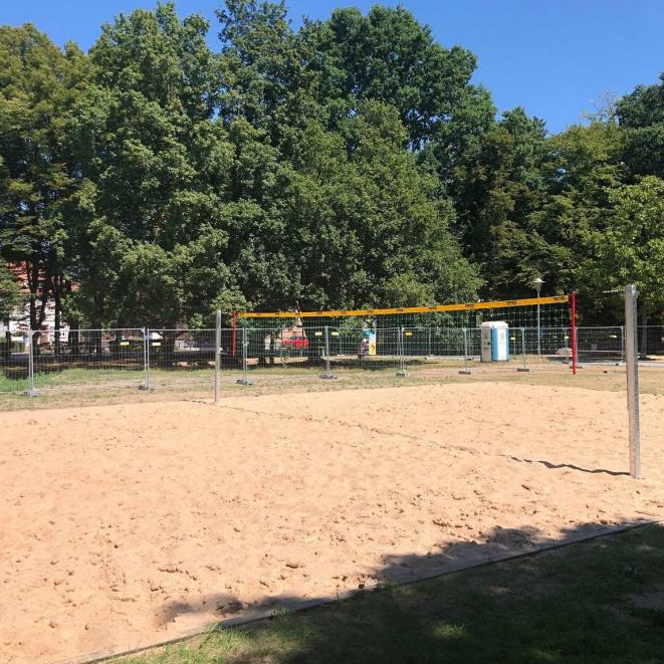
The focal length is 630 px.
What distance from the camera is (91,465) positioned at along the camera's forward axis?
688 centimetres

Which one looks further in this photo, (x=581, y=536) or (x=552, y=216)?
(x=552, y=216)

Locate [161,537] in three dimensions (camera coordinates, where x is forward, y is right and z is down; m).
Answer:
(4.75, -1.28, 1.54)

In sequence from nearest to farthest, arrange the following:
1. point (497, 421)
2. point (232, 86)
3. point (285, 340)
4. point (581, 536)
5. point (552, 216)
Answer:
point (581, 536), point (497, 421), point (285, 340), point (232, 86), point (552, 216)

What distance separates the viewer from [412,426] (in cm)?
959

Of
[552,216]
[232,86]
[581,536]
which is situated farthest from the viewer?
[552,216]

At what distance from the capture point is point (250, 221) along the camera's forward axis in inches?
993

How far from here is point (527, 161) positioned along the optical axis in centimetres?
3811

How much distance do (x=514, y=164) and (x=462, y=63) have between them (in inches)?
319

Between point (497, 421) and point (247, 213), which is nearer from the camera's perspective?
point (497, 421)

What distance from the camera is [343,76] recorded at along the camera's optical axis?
37.4m

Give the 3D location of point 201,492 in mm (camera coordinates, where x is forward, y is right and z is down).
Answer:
(5934, -1222, 1505)

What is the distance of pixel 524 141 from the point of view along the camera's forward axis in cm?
3829

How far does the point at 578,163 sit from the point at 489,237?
669 cm

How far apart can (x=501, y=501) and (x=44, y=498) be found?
4066 millimetres

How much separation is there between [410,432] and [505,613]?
5737mm

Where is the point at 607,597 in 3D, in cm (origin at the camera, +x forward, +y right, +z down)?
(352, 154, 148)

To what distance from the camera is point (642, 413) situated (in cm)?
1067

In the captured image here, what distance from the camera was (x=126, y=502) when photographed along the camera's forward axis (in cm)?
560

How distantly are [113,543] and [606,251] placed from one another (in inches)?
1120

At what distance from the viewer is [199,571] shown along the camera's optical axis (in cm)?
412

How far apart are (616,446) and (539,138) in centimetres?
3667

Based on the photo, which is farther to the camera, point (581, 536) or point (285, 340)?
point (285, 340)
